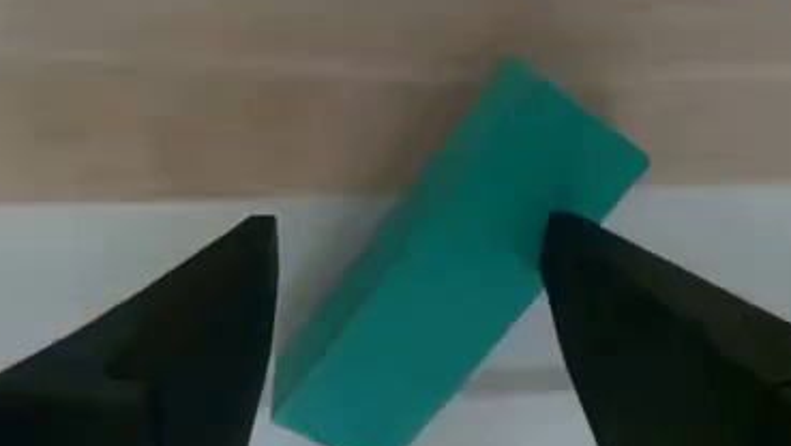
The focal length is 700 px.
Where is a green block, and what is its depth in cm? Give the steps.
Position in the image: (461, 275)
Endpoints: (321, 443), (580, 107)
Size in the image = sqrt((580 - 321)^2 + (443 - 107)^2) = 424 px
Real size: about 7.0 cm
Depth = focal length * real size / size in the image = 700 * 7.0 / 424 = 11.6 cm
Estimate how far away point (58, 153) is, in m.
0.114
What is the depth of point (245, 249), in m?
0.090
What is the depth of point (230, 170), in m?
0.117
